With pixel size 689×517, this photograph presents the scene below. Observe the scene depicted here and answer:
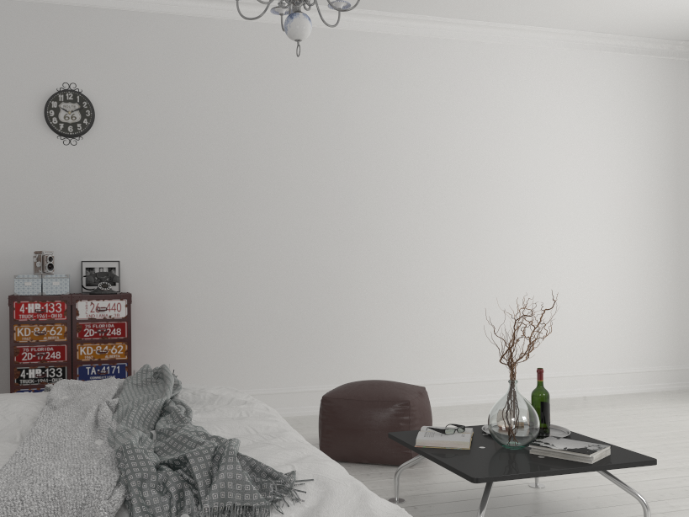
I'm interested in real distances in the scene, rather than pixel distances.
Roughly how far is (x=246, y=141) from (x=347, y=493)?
3828mm

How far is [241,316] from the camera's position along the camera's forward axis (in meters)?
5.38

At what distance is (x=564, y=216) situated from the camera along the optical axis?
630cm

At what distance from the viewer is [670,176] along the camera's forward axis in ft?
21.8

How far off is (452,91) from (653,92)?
193 cm

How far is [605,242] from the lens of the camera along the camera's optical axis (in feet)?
21.1

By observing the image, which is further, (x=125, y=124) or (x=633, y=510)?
(x=125, y=124)

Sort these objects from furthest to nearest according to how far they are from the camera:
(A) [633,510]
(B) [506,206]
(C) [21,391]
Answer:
(B) [506,206], (C) [21,391], (A) [633,510]

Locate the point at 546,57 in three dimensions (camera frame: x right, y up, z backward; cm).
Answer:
(166, 165, -627)

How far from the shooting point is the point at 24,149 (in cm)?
491

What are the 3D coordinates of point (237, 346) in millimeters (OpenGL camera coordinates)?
(-775, -637, -5364)

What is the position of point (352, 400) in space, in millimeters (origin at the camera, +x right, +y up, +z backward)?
(45, -784, -4117)

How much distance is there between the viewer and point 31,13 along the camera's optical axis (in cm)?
494

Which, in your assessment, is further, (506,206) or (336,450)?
(506,206)

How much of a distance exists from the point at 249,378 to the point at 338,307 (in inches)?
33.5

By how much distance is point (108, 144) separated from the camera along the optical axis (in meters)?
5.09

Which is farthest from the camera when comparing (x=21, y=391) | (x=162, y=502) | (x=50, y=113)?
(x=50, y=113)

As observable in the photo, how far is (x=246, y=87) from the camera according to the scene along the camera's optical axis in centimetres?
542

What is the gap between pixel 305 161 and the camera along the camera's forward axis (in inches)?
219

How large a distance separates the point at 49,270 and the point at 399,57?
304 cm

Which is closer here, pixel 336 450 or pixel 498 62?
pixel 336 450

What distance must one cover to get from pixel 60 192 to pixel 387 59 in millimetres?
2630

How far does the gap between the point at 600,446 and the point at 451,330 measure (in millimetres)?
2924
